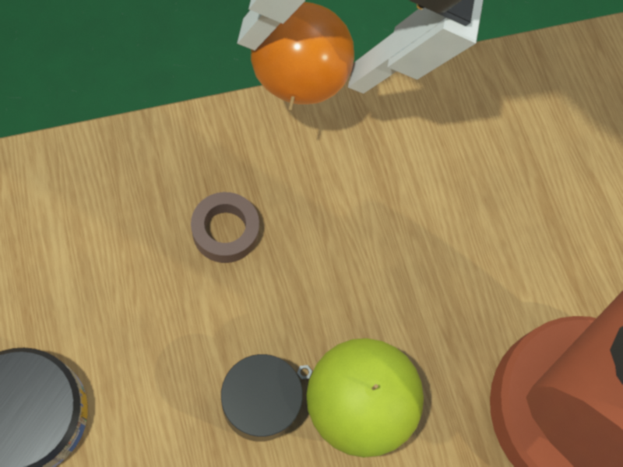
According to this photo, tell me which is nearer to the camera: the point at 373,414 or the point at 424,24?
the point at 424,24

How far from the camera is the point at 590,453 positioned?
1.518 feet

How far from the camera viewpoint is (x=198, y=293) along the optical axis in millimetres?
585

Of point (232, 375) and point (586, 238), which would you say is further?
point (586, 238)

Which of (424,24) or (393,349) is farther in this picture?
(393,349)

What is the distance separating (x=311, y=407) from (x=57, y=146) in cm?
29.5

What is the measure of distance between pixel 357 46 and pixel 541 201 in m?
0.819

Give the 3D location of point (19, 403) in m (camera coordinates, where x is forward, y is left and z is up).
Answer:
(0.512, 0.196, -0.114)

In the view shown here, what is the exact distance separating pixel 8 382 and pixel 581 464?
379 mm

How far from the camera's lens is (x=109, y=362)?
56.1cm

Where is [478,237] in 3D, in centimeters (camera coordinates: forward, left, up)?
(62.0, -13.5, -0.3)

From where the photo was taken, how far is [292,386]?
0.527m

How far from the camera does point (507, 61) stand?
0.681m

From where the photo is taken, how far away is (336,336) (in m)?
0.582

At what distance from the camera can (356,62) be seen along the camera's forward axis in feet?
1.779

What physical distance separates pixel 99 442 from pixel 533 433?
0.305 meters

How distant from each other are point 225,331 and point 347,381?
0.393ft

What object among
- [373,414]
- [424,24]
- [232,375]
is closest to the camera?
[424,24]

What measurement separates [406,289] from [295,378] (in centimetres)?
12.5

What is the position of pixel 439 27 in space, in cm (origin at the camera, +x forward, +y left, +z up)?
(43.9, -7.4, 11.8)

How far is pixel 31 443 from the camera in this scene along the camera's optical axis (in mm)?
504

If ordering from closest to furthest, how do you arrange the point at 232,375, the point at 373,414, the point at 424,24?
1. the point at 424,24
2. the point at 373,414
3. the point at 232,375

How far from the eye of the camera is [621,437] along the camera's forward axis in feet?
1.366
